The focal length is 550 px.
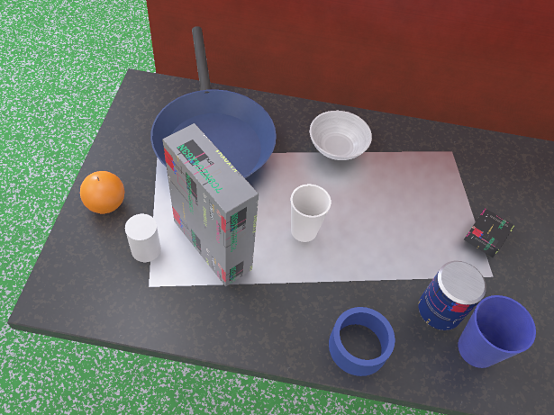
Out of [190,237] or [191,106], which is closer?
[190,237]

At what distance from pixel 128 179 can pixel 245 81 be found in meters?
0.519

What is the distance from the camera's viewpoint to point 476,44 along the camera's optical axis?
1223 millimetres

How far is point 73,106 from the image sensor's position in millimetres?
2117

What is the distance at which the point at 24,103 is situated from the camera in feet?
6.909

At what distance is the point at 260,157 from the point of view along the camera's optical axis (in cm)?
107.4

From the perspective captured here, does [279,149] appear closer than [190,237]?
No

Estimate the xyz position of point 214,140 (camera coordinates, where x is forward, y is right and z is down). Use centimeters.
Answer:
(109.5, -12.5, -13.4)

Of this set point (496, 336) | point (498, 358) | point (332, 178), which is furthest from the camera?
point (332, 178)

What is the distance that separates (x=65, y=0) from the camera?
2.478 meters

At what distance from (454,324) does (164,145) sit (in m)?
0.538

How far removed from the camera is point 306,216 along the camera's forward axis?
898 millimetres

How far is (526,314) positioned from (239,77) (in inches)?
35.60

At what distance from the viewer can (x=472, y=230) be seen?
0.988 metres

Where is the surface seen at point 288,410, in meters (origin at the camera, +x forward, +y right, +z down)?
(1.538, 0.032, 0.571)

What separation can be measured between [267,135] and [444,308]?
0.468 m

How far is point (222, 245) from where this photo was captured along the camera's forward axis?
821 millimetres

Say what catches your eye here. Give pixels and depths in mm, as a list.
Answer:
- cup (310, 205): 972 mm
- pan (219, 120): 1127 mm
- box (489, 232): 988 mm
- can (451, 295): 822 mm
